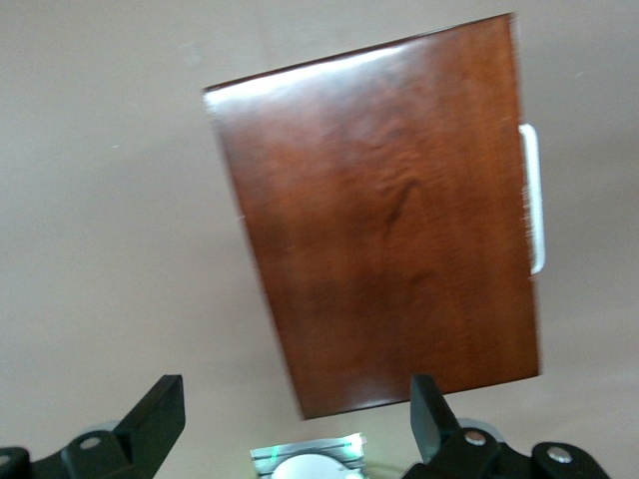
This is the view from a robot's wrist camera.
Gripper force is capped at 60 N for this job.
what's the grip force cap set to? The grip force is capped at 60 N.
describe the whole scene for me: A glossy reddish-brown wooden panel or box with a white handle on its right side sits tilted on a plain pale surface. Two black gripper fingers come in from the bottom corners. Between them at the bottom edge is a partly visible rounded white object on something with dark stripes and a greenish glare.
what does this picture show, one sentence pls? A wrist camera view of a shiny brown wood-grain item with a white handle on a light surface, with black gripper fingers at the bottom.
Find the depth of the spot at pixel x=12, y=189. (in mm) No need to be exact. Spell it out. Five hundred fifty-six millimetres
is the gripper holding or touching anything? Nothing held, as far as I can see
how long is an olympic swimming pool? 50 metres
